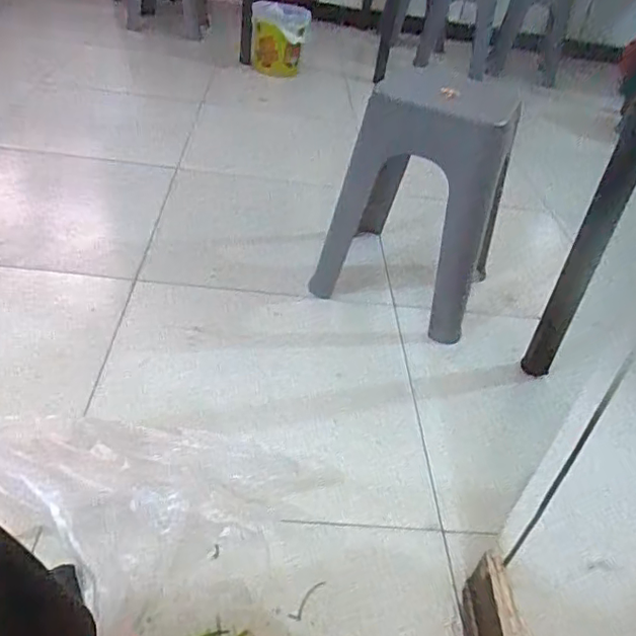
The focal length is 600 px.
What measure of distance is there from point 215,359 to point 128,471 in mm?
431

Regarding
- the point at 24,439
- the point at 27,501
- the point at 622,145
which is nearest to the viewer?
the point at 27,501

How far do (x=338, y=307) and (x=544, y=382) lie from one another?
46.5 centimetres

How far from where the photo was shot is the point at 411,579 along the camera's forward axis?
0.881 m

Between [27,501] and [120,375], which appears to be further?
[120,375]

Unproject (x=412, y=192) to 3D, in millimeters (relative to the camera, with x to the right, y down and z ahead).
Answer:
(250, -330, 1585)

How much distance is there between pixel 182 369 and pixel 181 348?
44 millimetres

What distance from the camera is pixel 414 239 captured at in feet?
5.221

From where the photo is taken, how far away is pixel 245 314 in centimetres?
126.9

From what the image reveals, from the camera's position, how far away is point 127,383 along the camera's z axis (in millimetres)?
1149

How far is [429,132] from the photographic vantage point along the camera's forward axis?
4.772ft

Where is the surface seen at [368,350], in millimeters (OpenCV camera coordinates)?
(106, 69, 1264)

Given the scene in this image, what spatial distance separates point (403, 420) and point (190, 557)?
1.597ft

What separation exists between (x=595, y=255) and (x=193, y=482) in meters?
0.858

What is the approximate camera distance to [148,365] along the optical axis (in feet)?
3.839

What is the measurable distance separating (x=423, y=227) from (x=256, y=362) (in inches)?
25.94

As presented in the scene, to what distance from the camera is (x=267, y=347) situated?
120.2 cm

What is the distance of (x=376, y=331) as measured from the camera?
131.8 centimetres

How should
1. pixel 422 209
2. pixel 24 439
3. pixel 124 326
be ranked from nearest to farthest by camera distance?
pixel 24 439 < pixel 124 326 < pixel 422 209

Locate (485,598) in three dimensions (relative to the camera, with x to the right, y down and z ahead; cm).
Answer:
(22.5, 37.5, 80.4)

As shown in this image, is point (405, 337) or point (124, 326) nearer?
point (124, 326)

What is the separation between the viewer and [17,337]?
1193 millimetres
